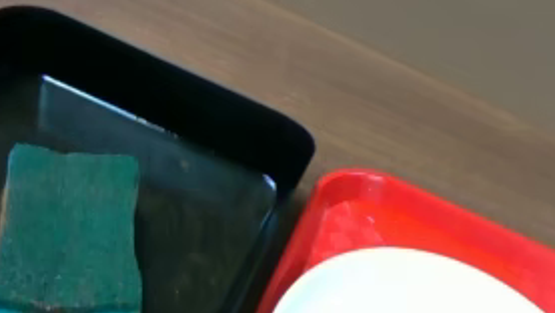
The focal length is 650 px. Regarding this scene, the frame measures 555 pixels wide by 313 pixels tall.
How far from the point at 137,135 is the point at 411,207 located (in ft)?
0.565

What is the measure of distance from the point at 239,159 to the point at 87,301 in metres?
0.154

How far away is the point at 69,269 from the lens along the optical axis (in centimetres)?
27.4

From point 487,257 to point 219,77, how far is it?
0.748 ft

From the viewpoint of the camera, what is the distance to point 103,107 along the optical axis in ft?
1.334

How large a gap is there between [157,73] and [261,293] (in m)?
0.145

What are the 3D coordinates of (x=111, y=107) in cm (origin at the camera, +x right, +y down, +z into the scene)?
(-9.5, -2.9, 40.7)

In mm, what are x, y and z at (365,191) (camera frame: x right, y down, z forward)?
(57, 22, 415)

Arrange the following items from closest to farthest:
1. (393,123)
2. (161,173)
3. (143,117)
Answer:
(161,173) < (143,117) < (393,123)

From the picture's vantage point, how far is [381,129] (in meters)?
0.501

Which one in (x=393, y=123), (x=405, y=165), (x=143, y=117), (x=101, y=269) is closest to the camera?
(x=101, y=269)

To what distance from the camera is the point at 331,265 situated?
0.326 meters

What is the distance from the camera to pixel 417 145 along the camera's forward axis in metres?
0.500

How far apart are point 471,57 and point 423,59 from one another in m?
0.046

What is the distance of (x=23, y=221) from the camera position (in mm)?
287

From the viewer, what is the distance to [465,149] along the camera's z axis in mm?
518

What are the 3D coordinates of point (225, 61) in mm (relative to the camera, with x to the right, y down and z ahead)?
(-37, -72, 506)

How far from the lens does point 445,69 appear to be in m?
0.606

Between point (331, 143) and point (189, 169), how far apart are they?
0.118 meters

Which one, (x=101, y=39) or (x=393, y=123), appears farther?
(x=393, y=123)

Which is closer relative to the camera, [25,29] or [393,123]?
[25,29]

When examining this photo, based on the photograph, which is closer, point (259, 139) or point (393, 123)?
point (259, 139)

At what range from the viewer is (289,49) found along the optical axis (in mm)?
558
